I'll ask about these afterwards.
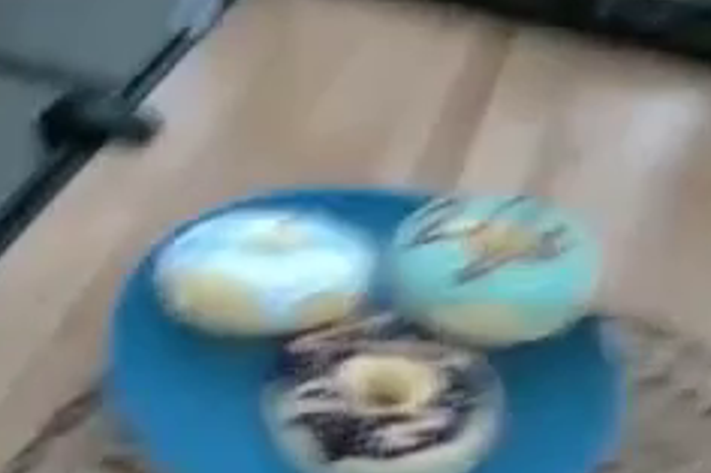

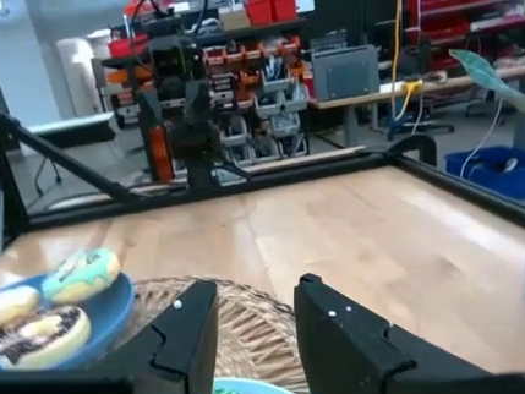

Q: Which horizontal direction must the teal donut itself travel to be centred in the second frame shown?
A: right
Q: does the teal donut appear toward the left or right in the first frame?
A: right
